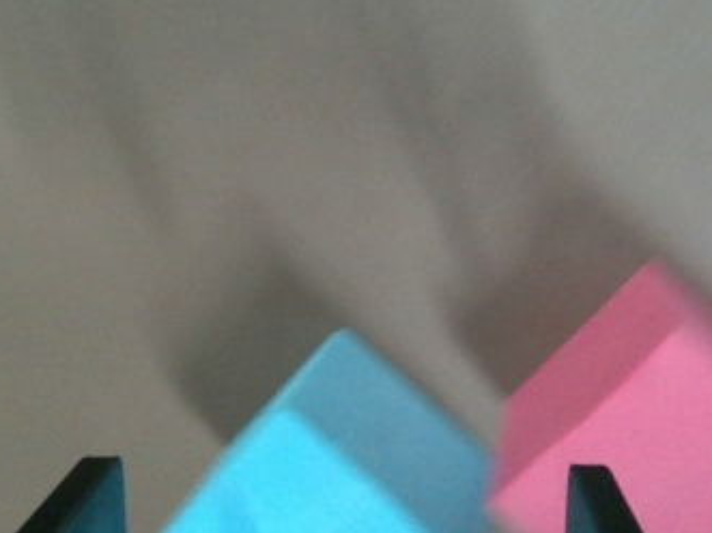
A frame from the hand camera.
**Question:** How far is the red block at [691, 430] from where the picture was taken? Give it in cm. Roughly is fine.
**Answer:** 17 centimeters.

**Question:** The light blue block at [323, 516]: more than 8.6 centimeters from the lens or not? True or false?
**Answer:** True.

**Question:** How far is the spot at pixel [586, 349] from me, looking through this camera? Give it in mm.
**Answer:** 215 millimeters.

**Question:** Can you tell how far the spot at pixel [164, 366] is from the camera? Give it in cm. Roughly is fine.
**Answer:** 27 centimeters.

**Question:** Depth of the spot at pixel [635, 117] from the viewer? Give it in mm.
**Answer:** 217 millimeters.

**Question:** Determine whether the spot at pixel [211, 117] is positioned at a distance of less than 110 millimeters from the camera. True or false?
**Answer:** False.

